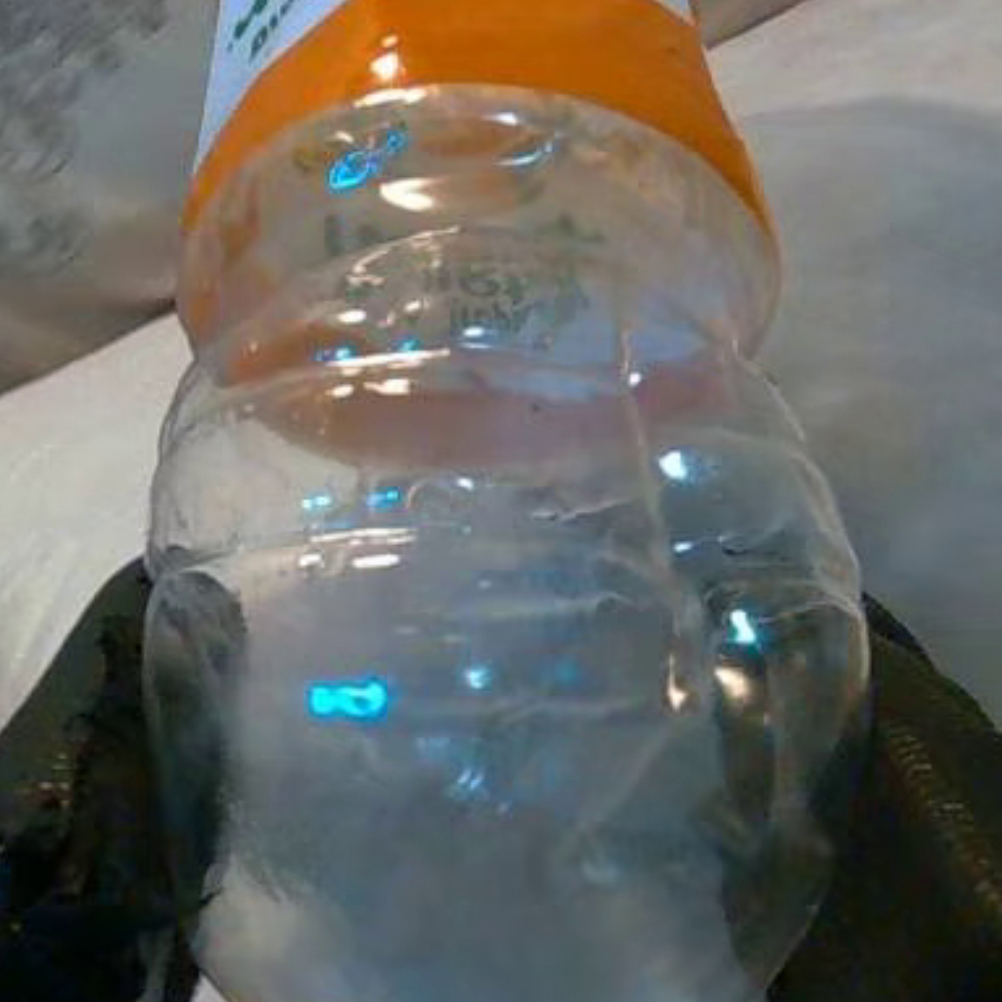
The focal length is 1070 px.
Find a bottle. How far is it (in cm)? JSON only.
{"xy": [524, 265], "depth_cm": 7.9}
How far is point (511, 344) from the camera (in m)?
0.07
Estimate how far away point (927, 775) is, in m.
0.07
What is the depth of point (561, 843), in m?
0.07
